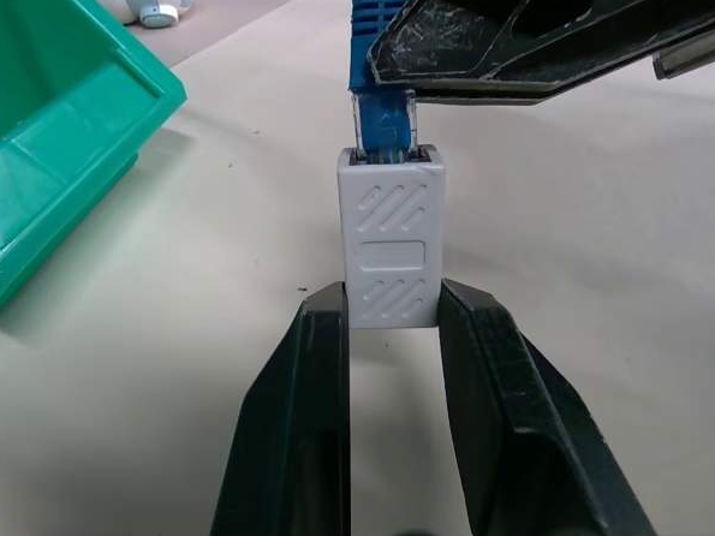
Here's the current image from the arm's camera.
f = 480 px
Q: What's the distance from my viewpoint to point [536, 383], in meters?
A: 0.065 m from the camera.
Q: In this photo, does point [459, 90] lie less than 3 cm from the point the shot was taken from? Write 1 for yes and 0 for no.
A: 0
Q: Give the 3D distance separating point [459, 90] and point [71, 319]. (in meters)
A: Just about 0.119 m.
